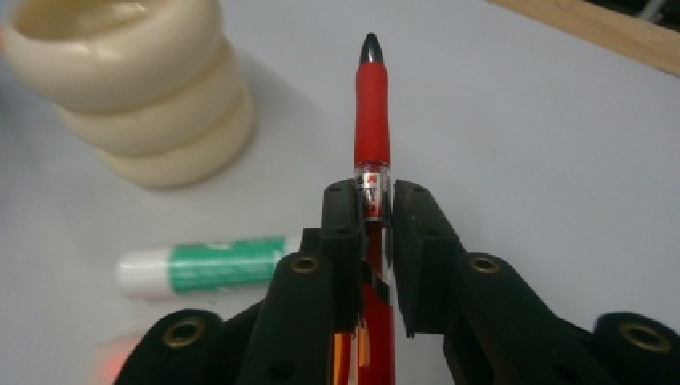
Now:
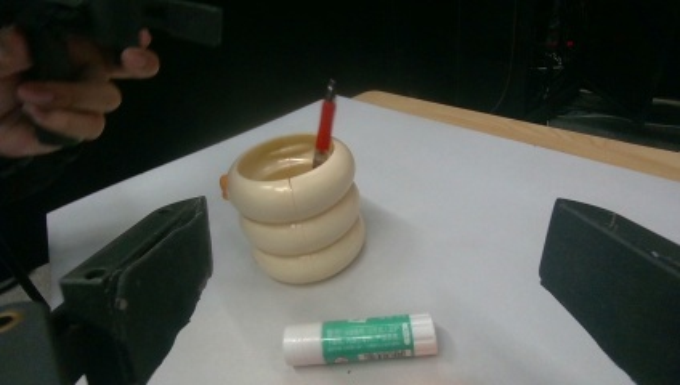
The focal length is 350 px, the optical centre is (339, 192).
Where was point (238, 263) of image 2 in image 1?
[85, 156]
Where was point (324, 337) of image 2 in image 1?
[172, 269]
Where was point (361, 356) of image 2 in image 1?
[223, 289]
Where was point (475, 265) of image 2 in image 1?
hidden
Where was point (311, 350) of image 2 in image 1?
[156, 284]
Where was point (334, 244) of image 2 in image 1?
[198, 138]
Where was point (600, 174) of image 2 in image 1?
[556, 46]
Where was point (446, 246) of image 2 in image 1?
hidden
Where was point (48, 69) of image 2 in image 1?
out of view
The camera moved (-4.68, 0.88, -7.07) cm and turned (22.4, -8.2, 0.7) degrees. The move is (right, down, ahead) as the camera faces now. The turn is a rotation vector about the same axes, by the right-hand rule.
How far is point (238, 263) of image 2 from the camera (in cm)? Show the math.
Match in image 1: (85, 156)
Lens distortion: small
With the camera's turn undone = (85, 156) rotated by (-22.4, 8.2, -0.7) degrees = (148, 296)
Shift in x = 148 - 238 = -90 px
Pixels from centre = 148 - 339 = -191 px
Depth = (focal length * move right - pixels from centre * move ahead) / shift = (350 * (-4.68) - (-191) * (-7.07)) / (-90) = (-1638 - 1350.37) / (-90) = -2988.37 / (-90) = 33.2 cm
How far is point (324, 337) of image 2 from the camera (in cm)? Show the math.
Match in image 1: (172, 269)
Lens distortion: small
With the camera's turn undone = (172, 269) rotated by (-22.4, 8.2, -0.7) degrees = (208, 427)
Shift in x = 208 - 324 = -116 px
Pixels from centre = 208 - 339 = -131 px
Depth = (focal length * move right - pixels from centre * move ahead) / shift = (350 * (-4.68) - (-131) * (-7.07)) / (-116) = (-1638 - 926.17) / (-116) = -2564.17 / (-116) = 22.1 cm
